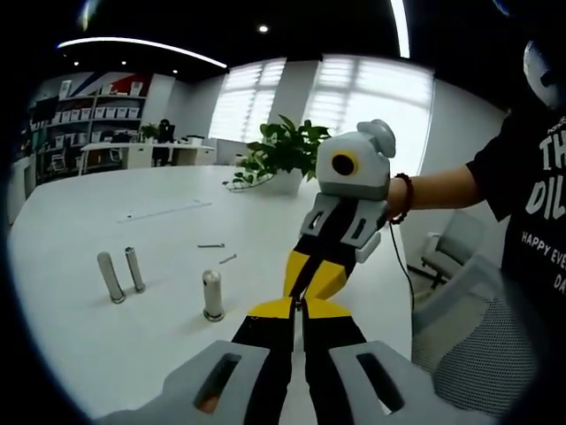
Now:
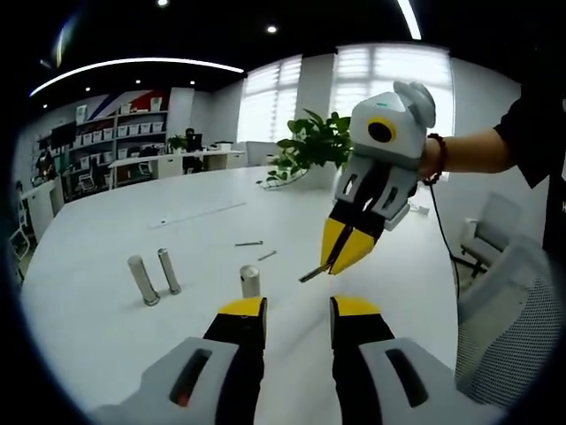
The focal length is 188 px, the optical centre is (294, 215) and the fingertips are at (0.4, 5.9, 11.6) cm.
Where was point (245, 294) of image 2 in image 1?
[207, 299]
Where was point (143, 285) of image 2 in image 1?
[110, 282]
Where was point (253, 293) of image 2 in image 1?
[215, 298]
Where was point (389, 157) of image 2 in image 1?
[354, 190]
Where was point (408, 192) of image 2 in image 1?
[376, 221]
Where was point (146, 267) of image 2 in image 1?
[113, 265]
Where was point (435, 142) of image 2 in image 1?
[402, 181]
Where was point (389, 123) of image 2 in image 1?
[352, 155]
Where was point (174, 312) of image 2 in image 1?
[140, 310]
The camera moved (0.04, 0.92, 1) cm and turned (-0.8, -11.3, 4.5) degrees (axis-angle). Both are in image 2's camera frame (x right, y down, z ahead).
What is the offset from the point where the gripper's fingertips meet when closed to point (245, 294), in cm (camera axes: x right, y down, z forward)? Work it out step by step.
Same point in image 1: (207, 299)
Lens distortion: too large to triangulate
Depth by eye ≈ 17.4 cm
Right of the camera ≈ -4.9 cm
Down from the camera ≈ 8.1 cm
From the fingertips = (right, down, depth) − fingertips = (-4.9, 8.1, 17.4) − (0.4, 5.9, 11.6) = (-5.3, 2.2, 5.8) cm
Is that point where the fingertips would close? no
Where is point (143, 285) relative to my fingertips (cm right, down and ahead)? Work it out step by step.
Same point in image 1: (110, 282)
Lens distortion: too large to triangulate
Depth by eye ≈ 15.4 cm
Right of the camera ≈ -17.6 cm
Down from the camera ≈ 8.2 cm
From the fingertips = (right, down, depth) − fingertips = (-17.6, 8.2, 15.4) − (0.4, 5.9, 11.6) = (-18.0, 2.3, 3.8) cm
Is that point where the fingertips would close? no
